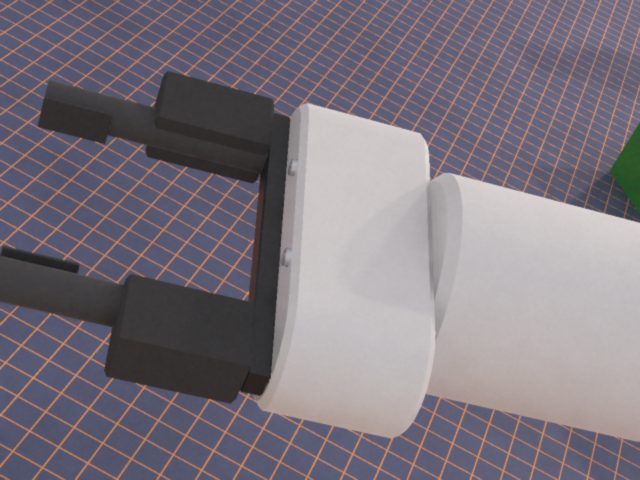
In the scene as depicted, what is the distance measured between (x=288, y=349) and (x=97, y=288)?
0.05m

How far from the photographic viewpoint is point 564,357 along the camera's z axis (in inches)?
13.57

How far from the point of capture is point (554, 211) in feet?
1.17

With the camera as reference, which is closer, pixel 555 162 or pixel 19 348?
pixel 19 348

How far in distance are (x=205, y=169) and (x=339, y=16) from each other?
1.424ft

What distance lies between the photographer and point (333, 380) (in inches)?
12.63

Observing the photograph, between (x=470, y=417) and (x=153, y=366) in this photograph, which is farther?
(x=470, y=417)

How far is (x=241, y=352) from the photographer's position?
31.8 centimetres

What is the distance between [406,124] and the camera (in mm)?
721

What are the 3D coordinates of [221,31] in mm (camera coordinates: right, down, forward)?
(-55, -116, 724)

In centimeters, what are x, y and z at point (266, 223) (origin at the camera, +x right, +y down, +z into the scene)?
(-1.5, -0.5, 35.6)

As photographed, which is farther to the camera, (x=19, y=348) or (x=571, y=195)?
(x=571, y=195)

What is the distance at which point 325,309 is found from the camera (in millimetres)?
323

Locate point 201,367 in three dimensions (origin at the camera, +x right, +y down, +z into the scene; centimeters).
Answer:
(-2.9, 3.1, 31.7)

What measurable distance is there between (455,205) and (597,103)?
1.700 ft

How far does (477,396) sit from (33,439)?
0.17 metres

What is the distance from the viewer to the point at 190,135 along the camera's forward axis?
37.0cm

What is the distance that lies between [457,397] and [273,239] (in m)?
0.07

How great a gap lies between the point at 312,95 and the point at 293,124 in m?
0.33

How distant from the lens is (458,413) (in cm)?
54.4

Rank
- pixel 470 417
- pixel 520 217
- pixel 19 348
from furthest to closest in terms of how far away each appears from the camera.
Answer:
pixel 470 417
pixel 19 348
pixel 520 217

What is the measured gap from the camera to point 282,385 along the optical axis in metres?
0.32

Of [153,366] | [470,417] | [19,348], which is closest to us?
[153,366]
